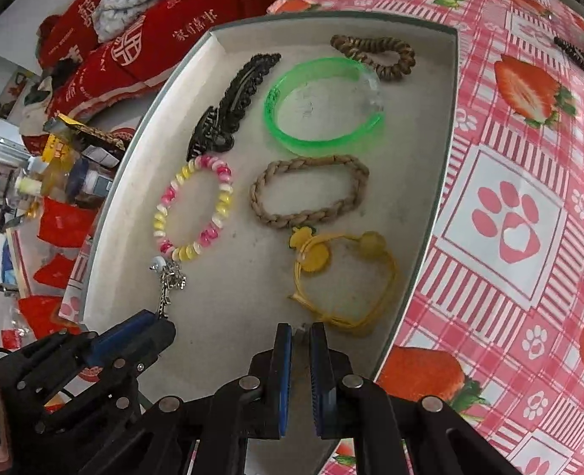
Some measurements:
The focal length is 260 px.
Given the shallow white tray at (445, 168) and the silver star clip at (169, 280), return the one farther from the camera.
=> The silver star clip
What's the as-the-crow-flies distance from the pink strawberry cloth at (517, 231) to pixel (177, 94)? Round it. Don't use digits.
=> Twenty-seven centimetres
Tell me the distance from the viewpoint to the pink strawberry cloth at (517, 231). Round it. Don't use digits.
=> Ten centimetres
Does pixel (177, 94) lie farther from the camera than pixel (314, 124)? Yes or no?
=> Yes
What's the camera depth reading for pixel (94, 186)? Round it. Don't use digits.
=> Forty-five centimetres
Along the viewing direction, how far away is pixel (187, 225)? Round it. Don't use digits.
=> Sixteen centimetres
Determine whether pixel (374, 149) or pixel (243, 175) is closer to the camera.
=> Pixel (374, 149)
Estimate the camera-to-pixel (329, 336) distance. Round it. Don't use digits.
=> Twelve centimetres
